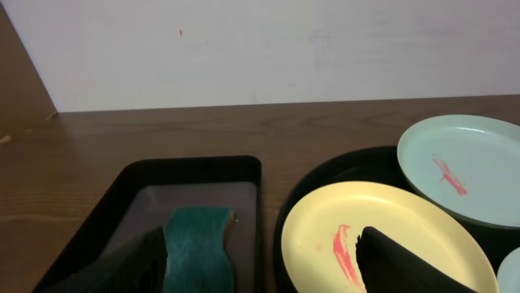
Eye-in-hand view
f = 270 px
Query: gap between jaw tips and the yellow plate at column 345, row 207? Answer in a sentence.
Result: I estimate 246 mm.
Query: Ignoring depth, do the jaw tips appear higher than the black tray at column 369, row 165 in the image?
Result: No.
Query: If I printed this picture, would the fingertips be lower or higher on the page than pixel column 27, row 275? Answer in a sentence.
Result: In the picture, the fingertips appear higher than pixel column 27, row 275.
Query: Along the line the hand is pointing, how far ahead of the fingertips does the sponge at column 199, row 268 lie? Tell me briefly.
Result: 92 mm.
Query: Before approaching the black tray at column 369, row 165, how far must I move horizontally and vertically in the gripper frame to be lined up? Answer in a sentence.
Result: Aligning the claw with the black tray at column 369, row 165 in gripper coordinates takes 158 mm to the right and 122 mm down.
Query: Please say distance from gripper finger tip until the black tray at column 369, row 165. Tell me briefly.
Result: Close to 332 mm.
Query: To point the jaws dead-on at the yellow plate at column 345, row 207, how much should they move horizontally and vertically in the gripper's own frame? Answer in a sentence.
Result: The alignment correction needed for the yellow plate at column 345, row 207 in gripper coordinates is 101 mm to the right and 131 mm down.
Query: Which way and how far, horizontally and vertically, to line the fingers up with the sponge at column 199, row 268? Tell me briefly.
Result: Approximately 55 mm to the left and 128 mm down.
